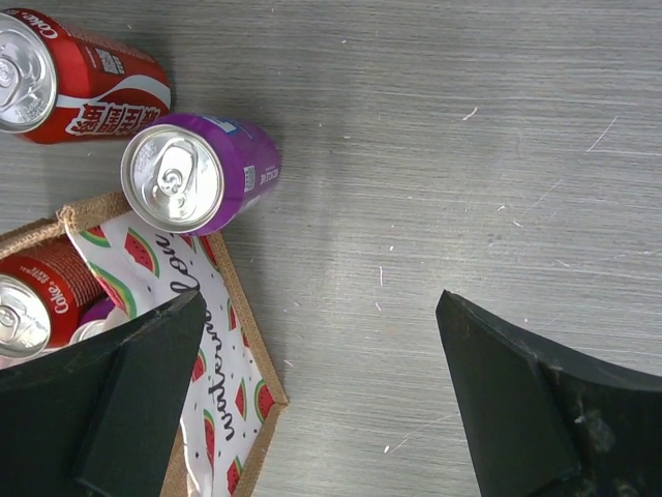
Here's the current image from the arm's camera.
Q: What's the fingertip-to-target distance if the target is the red cola can at pixel 49,287? Tell me briefly.
A: Looks like 0.179 m.
Q: Measured only along the gripper's pointing direction, how far away from the fingertips is the purple can at pixel 197,170? Tell me briefly.
A: About 0.078 m along the axis.
Q: Could you work out how far sideways the hand needs to shift to line up with the purple can at pixel 197,170? Tell me briefly.
A: It comes to 0.061 m to the left.
